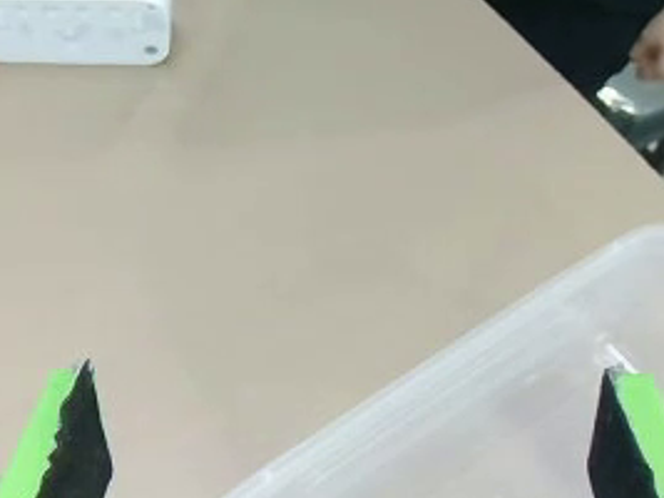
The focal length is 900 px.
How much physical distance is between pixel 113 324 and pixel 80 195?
0.09 metres

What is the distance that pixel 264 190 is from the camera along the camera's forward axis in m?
0.58

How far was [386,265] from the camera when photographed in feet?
1.88

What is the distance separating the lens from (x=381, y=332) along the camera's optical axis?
0.55 metres

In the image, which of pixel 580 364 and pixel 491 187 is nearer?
pixel 580 364

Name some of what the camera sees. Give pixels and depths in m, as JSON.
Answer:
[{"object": "clock", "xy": [75, 6], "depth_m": 0.557}]

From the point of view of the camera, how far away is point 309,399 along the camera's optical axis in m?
0.52

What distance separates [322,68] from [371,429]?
0.31m

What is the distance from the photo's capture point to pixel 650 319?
531mm

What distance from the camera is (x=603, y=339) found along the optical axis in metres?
0.56

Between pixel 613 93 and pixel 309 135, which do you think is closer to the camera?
pixel 309 135

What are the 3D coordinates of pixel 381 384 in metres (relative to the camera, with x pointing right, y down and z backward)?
(0.030, 0.081, -0.532)

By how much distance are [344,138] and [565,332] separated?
20.9cm

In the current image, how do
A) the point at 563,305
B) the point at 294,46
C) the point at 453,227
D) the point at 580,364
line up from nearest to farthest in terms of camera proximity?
the point at 563,305 < the point at 580,364 < the point at 453,227 < the point at 294,46

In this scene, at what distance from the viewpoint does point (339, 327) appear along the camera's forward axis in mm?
546

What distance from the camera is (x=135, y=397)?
50.5 centimetres

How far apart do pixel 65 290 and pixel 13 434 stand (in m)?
0.10

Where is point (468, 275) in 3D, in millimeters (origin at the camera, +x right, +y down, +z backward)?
(88, 18, -578)
